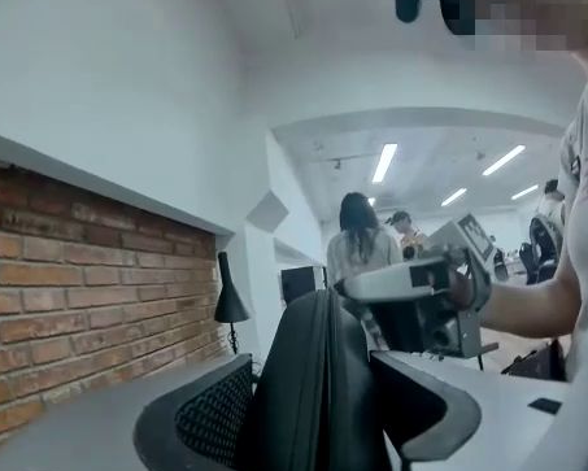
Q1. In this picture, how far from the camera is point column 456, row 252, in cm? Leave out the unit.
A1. 15.6

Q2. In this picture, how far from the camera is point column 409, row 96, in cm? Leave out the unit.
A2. 105.4

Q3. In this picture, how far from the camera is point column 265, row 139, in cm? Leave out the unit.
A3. 116.9

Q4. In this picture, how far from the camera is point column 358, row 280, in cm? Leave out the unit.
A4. 15.5

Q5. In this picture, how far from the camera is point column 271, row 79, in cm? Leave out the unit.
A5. 138.2

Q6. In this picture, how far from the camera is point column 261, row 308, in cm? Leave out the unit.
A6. 102.9

